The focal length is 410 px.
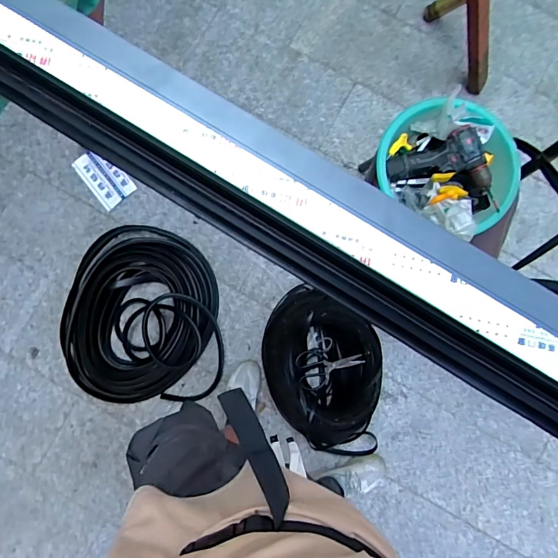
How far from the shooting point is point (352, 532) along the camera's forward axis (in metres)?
0.399

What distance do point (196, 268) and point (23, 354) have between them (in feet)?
2.161

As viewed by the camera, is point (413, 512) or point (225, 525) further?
point (413, 512)

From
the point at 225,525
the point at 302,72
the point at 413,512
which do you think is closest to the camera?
the point at 225,525

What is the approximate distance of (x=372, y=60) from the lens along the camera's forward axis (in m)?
1.557

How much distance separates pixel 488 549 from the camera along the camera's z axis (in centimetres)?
138.6

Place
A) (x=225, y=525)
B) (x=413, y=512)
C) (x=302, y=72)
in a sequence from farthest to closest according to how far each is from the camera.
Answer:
(x=302, y=72) → (x=413, y=512) → (x=225, y=525)

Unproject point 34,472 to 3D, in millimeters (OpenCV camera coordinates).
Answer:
(-809, 639, 1355)

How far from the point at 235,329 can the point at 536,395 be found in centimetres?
116.5

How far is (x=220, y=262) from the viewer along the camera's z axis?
4.719 feet

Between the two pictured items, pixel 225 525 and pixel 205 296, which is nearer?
pixel 225 525

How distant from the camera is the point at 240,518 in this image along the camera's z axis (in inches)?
15.75

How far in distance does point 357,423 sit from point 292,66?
1301mm

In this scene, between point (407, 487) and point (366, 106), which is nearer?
point (407, 487)

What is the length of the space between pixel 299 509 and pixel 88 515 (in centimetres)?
128.4

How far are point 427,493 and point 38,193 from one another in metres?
1.723

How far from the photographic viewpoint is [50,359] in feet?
4.609

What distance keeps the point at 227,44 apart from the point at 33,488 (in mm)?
1706

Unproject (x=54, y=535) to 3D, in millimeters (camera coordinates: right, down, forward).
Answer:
(-739, 842, 1346)

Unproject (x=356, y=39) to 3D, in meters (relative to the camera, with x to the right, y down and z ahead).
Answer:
(0.299, -0.921, 1.578)

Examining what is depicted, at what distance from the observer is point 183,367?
4.423ft

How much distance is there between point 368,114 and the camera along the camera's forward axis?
1.538 m

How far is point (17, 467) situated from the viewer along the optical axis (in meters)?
1.357
